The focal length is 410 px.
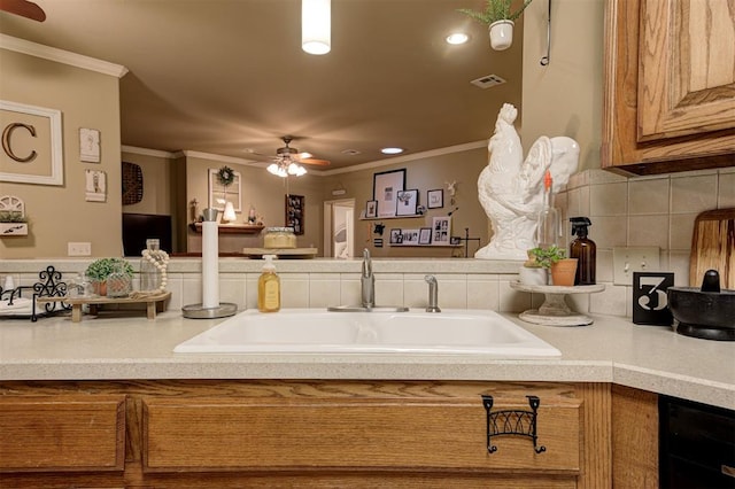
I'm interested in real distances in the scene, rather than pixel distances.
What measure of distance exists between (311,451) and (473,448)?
32 cm

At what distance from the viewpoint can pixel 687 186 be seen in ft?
3.85

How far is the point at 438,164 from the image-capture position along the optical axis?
6.05 m

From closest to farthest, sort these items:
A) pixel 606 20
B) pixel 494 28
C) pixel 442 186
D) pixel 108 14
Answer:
pixel 606 20 → pixel 494 28 → pixel 108 14 → pixel 442 186

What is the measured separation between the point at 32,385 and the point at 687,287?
1598 mm

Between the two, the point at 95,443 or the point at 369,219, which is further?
the point at 369,219

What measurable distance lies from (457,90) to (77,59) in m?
3.02

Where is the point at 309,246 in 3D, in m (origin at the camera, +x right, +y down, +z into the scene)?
(-1.11, 0.03, 7.77)

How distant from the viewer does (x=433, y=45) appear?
2848 mm

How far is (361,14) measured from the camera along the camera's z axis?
2.44 meters

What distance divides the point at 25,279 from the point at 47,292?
0.14 meters

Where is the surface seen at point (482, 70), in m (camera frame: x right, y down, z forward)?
(0.92, -1.39, 3.24)

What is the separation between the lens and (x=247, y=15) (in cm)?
248

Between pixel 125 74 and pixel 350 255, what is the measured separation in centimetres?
523

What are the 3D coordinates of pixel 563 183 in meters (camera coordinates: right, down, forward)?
(0.65, -0.21, 1.36)

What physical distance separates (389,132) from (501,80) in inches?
72.1

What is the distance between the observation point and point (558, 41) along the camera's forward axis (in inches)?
61.9

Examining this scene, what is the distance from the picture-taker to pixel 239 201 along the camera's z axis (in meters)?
6.64

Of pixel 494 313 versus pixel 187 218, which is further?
pixel 187 218

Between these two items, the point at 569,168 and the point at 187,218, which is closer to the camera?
the point at 569,168

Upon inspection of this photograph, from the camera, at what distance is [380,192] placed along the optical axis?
271 inches

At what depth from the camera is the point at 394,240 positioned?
6645 millimetres

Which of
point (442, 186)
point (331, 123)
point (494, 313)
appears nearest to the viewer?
point (494, 313)
